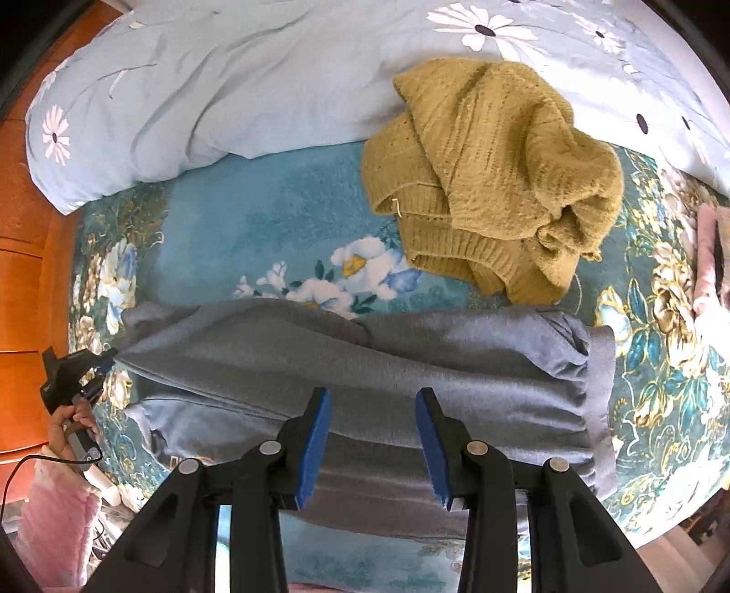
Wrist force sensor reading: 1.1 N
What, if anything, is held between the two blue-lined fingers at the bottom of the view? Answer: Nothing appears to be held between them, as the fingers are spread open.
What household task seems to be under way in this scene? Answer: Folding or tidying clothes
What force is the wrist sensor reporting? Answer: 1.1 N
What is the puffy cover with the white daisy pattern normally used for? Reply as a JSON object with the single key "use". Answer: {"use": "keeping warm in bed"}
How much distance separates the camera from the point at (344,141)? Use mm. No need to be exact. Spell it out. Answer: Three hundred thirty-six millimetres.
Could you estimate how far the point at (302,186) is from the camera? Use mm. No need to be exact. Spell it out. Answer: Three hundred forty-three millimetres.
